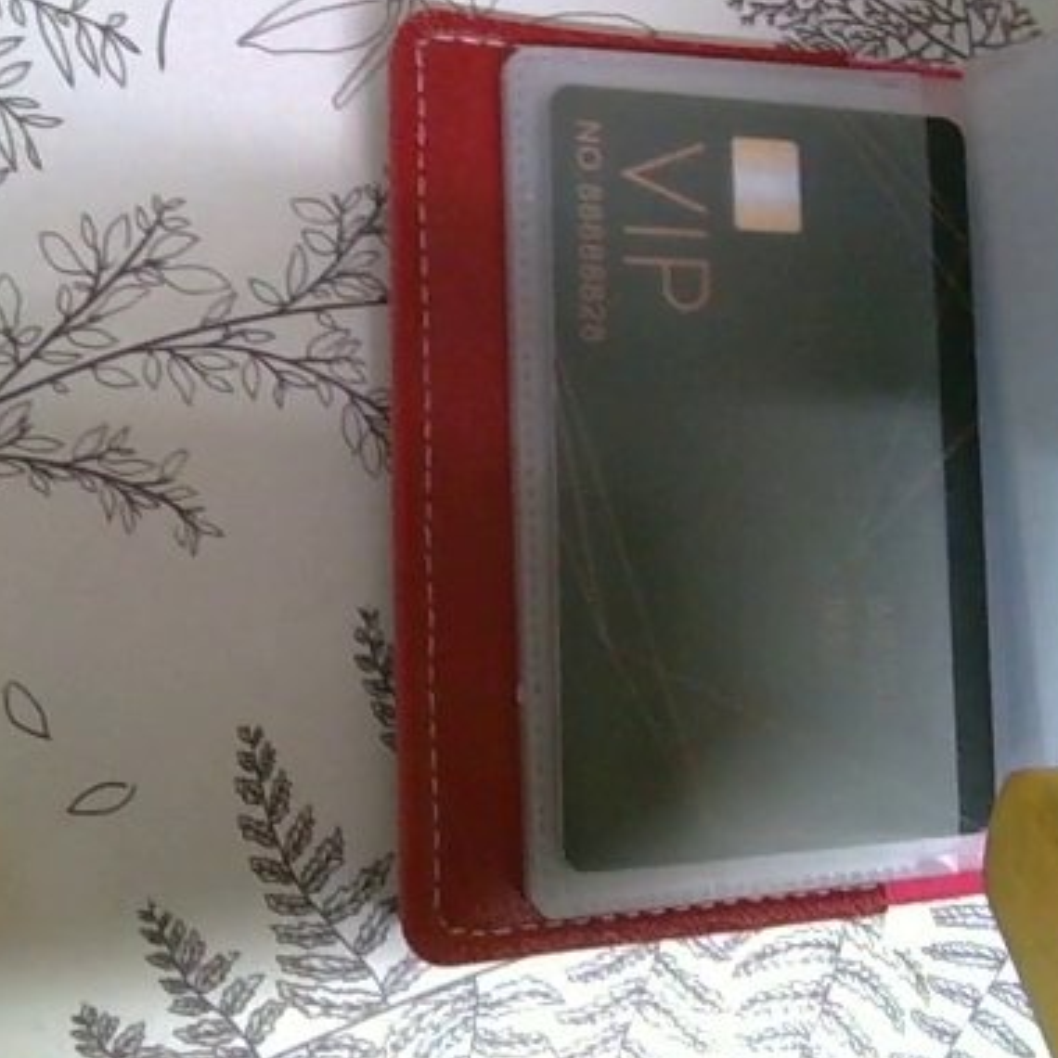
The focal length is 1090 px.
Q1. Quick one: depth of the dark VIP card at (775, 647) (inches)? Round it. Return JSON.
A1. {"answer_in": 5}

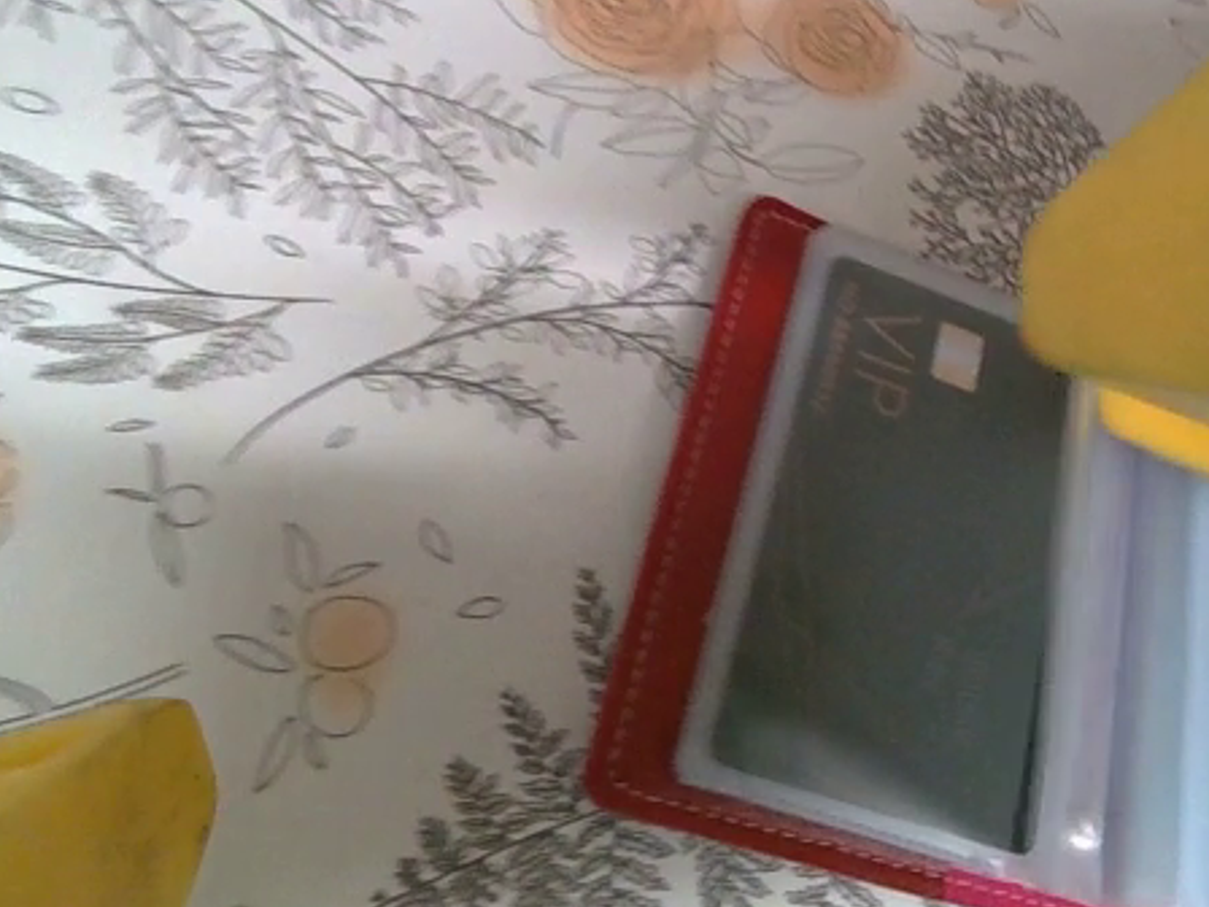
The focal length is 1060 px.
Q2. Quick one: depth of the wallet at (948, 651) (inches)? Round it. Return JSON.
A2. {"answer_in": 7}

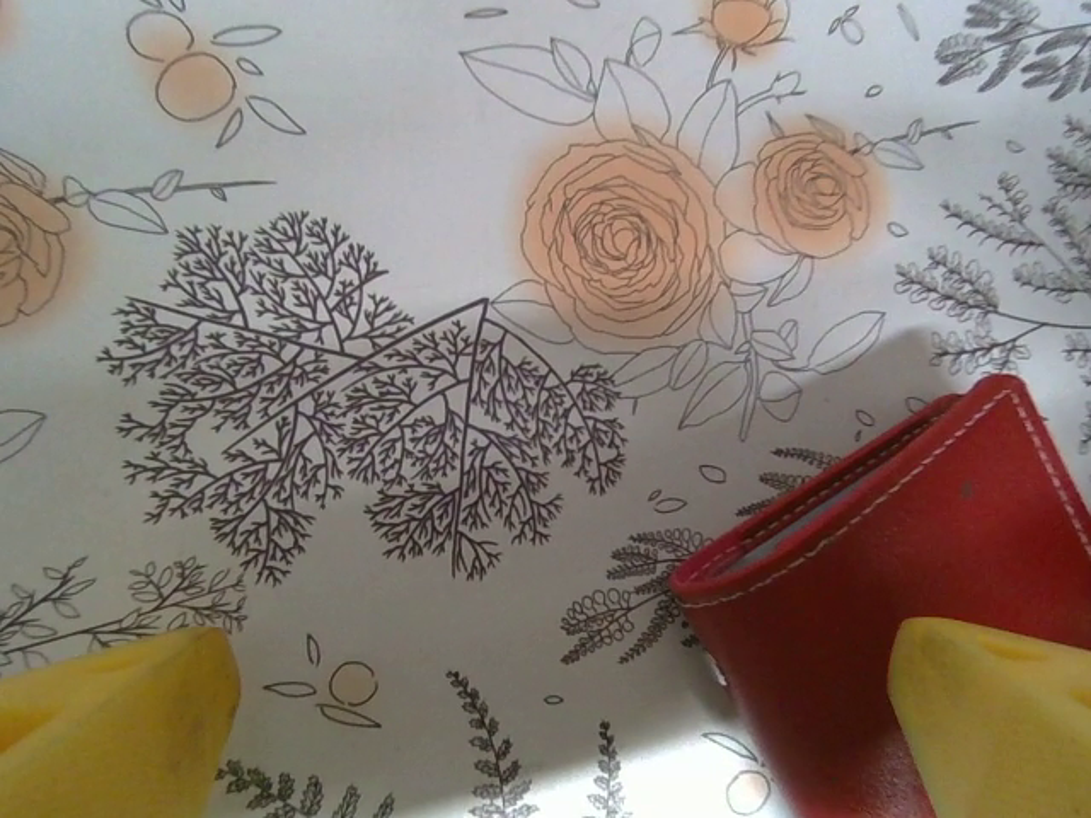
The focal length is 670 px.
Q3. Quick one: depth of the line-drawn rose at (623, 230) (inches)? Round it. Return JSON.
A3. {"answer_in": 5}

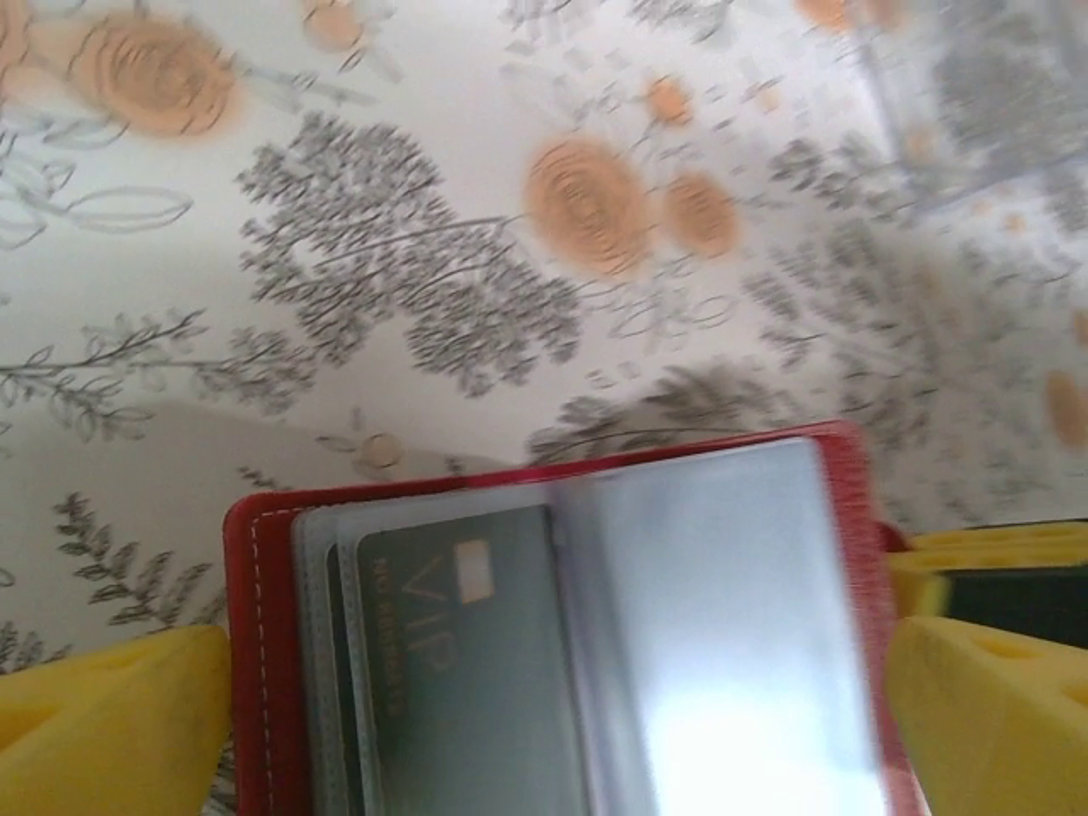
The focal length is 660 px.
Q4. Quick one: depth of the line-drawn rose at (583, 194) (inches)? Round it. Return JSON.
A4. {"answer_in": 7}

